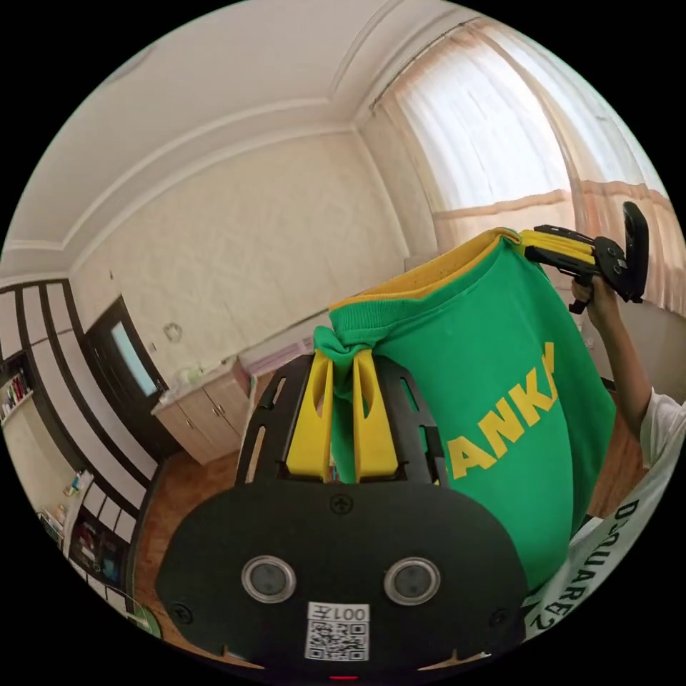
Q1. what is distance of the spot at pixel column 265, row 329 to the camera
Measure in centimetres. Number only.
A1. 207

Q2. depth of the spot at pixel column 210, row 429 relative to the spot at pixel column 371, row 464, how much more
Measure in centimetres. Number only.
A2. 168

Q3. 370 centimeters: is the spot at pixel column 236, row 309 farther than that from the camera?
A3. No.

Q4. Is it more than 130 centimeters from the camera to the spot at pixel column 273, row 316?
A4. Yes.

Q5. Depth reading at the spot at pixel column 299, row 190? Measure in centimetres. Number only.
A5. 170

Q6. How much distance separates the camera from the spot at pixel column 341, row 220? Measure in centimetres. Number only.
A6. 196

